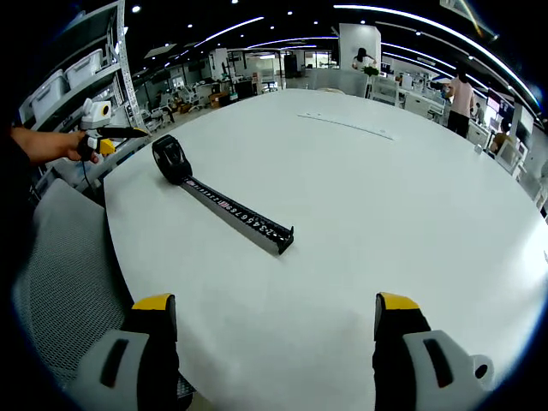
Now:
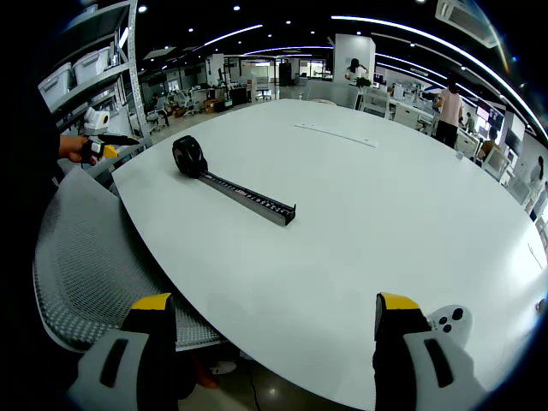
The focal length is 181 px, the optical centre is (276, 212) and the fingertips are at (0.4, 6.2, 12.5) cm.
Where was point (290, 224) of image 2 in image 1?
[285, 252]
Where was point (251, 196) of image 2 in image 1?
[236, 211]
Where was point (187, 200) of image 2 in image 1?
[165, 214]
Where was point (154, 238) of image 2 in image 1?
[132, 265]
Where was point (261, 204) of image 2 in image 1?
[248, 223]
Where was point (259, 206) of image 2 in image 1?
[245, 227]
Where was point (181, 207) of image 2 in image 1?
[157, 223]
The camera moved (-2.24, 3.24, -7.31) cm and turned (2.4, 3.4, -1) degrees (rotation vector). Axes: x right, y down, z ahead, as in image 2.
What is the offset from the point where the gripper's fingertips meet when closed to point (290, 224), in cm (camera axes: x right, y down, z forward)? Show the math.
Same point in image 1: (285, 252)
Lens distortion: small
Without the rotation = (285, 252) rotated by (-2.4, -3.4, 1) degrees = (274, 260)
Shift in y = 260 - 224 = 36 px
Pixels from centre = 260 - 212 = 48 px
Depth = (focal length · move down - pixels from centre · move ahead) / shift = (181 · 3.24 - 48 · (-7.31)) / 36 = (586.44 - (-350.88)) / 36 = 937.32 / 36 = 26.0 cm
Right of the camera = (x - centre x) · depth / focal length = (290 - 276) · 26.0 / 181 = 2.0 cm
Down from the camera = (y - centre y) · depth / focal length = (224 - 212) · 26.0 / 181 = 1.7 cm
Offset = (right, down, depth) - fingertips = (2.0, 1.7, 26.0) - (0.4, 6.2, 12.5) = (1.6, -4.5, 13.5) cm
If I closed now, would that point be between the fingertips? no
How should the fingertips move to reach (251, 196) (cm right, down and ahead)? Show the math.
Same point in image 1: (236, 211)
Lens distortion: small
Without the rotation = (236, 211) rotated by (-2.4, -3.4, 1) degrees = (225, 218)
Shift in x = 225 - 251 = -26 px
Pixels from centre = 225 - 276 = -51 px
Depth = (focal length · move right - pixels from centre · move ahead) / shift = (181 · (-2.24) - (-51) · (-7.31)) / (-26) = (-405.44 - 372.81) / (-26) = -778.25 / (-26) = 29.9 cm
Right of the camera = (x - centre x) · depth / focal length = (251 - 276) · 29.9 / 181 = -4.1 cm
Down from the camera = (y - centre y) · depth / focal length = (196 - 212) · 29.9 / 181 = -2.6 cm
Offset = (right, down, depth) - fingertips = (-4.1, -2.6, 29.9) - (0.4, 6.2, 12.5) = (-4.5, -8.8, 17.4) cm
If I closed now, would that point be between the fingertips? no
